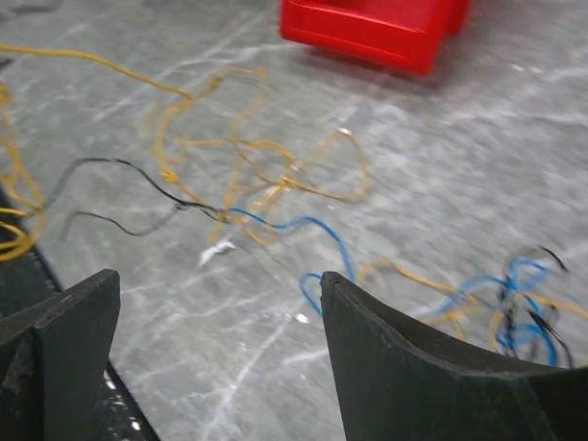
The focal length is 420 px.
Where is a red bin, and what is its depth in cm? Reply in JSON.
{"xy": [389, 33], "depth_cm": 27.9}
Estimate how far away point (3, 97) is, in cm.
47.7
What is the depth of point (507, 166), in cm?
26.8
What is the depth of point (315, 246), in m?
0.298
